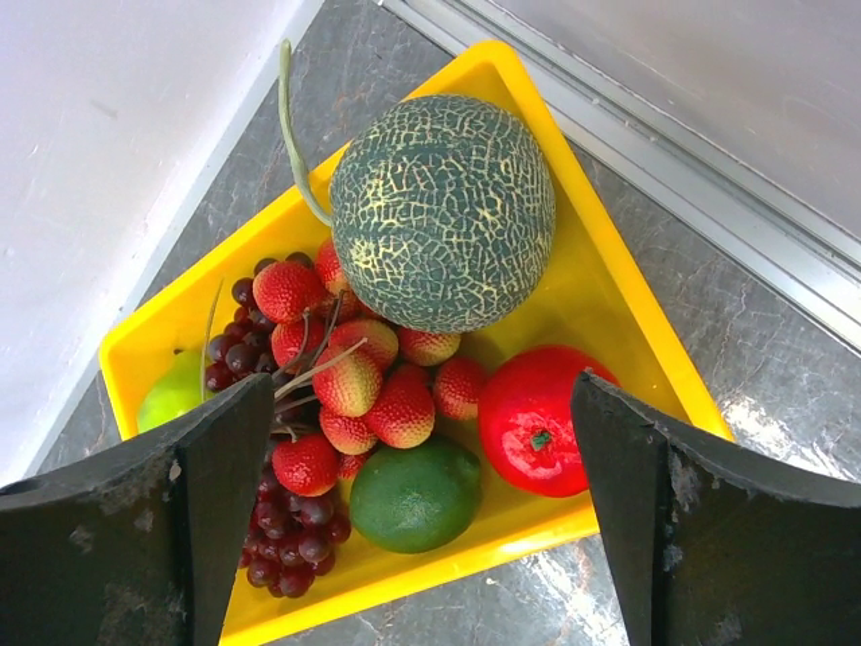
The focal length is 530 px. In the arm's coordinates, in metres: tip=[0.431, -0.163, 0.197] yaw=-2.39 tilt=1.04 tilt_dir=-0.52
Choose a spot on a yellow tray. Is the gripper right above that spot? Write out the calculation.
Yellow tray: at (593, 303)
Where the gripper would land: (530, 379)
Gap right in the image ≈ 0.021 m
Gap up in the image ≈ 0.042 m
Image right, in the arm's axes = (cos(yaw), sin(yaw)) = (cos(-2.39), sin(-2.39)) = (-0.731, -0.683)
Image up, in the arm's axes = (-sin(yaw), cos(yaw)) = (0.683, -0.731)
Move = gap right × image right + gap up × image up = 0.021 × (-0.731, -0.683) + 0.042 × (0.683, -0.731) = (0.013, -0.045) m
Target = tip + move = (0.431, -0.163) + (0.013, -0.045) = (0.444, -0.208) m
Distance to move = √(0.013² + (-0.045)²) = 0.047 m
Lined up (within 0.02 m)? 0.047 ≥ 0.02, so no
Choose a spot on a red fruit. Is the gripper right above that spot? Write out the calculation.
Red fruit: at (303, 463)
Where the gripper would land: (530, 379)
Gap right in the image ≈ -0.133 m
Gap up in the image ≈ -0.048 m
Image right, in the arm's axes = (cos(yaw), sin(yaw)) = (cos(-2.39), sin(-2.39)) = (-0.731, -0.683)
Image up, in the arm's axes = (-sin(yaw), cos(yaw)) = (0.683, -0.731)
Move = gap right × image right + gap up × image up = -0.133 × (-0.731, -0.683) + (-0.048) × (0.683, -0.731) = (0.064, 0.126) m
Target = tip + move = (0.431, -0.163) + (0.064, 0.126) = (0.495, -0.037) m
Distance to move = √(0.064² + 0.126²) = 0.141 m
Lined up (within 0.02 m)? 0.141 ≥ 0.02, so no
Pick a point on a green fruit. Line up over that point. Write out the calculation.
Green fruit: at (417, 497)
Where the gripper would land: (530, 379)
Gap right in the image ≈ -0.065 m
Gap up in the image ≈ -0.064 m
Image right, in the arm's axes = (cos(yaw), sin(yaw)) = (cos(-2.39), sin(-2.39)) = (-0.731, -0.683)
Image up, in the arm's axes = (-sin(yaw), cos(yaw)) = (0.683, -0.731)
Move = gap right × image right + gap up × image up = -0.065 × (-0.731, -0.683) + (-0.064) × (0.683, -0.731) = (0.004, 0.091) m
Target = tip + move = (0.431, -0.163) + (0.004, 0.091) = (0.435, -0.072) m
Distance to move = √(0.004² + 0.091²) = 0.091 m
Already lined up (within 0.02 m)? 0.091 ≥ 0.02, so no
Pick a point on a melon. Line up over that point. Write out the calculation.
Melon: at (440, 221)
Where the gripper would land: (530, 379)
Gap right in the image ≈ -0.021 m
Gap up in the image ≈ 0.066 m
Image right, in the arm's axes = (cos(yaw), sin(yaw)) = (cos(-2.39), sin(-2.39)) = (-0.731, -0.683)
Image up, in the arm's axes = (-sin(yaw), cos(yaw)) = (0.683, -0.731)
Move = gap right × image right + gap up × image up = -0.021 × (-0.731, -0.683) + 0.066 × (0.683, -0.731) = (0.060, -0.034) m
Target = tip + move = (0.431, -0.163) + (0.060, -0.034) = (0.491, -0.197) m
Distance to move = √(0.060² + (-0.034)²) = 0.069 m
Already lined up (within 0.02 m)? 0.069 ≥ 0.02, so no
